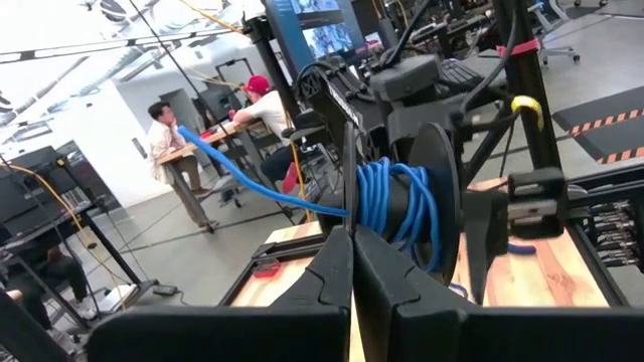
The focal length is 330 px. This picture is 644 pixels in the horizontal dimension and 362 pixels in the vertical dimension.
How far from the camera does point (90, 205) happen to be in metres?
2.354

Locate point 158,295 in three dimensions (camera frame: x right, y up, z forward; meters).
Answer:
(-1.398, -0.937, 2.728)

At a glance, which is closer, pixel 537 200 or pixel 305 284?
pixel 305 284

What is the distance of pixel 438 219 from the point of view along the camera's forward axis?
5.61 inches

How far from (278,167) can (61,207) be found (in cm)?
161.9

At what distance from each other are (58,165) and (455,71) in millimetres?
2573

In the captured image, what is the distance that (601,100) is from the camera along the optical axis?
2371mm

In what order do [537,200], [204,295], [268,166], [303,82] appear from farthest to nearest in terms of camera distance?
[268,166] > [204,295] > [303,82] > [537,200]

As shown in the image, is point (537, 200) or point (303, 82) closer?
point (537, 200)

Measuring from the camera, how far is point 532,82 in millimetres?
507

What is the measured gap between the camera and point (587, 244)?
19.80 inches

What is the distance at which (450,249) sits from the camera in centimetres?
13.5

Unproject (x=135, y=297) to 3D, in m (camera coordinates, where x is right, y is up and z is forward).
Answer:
(-1.537, -0.921, 2.627)

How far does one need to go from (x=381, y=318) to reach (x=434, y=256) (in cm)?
7.9

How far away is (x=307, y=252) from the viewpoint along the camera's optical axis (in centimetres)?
83.7

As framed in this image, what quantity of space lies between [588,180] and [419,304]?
719mm

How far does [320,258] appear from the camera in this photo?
7.7 centimetres

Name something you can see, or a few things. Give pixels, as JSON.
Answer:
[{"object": "cord", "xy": [373, 201]}]
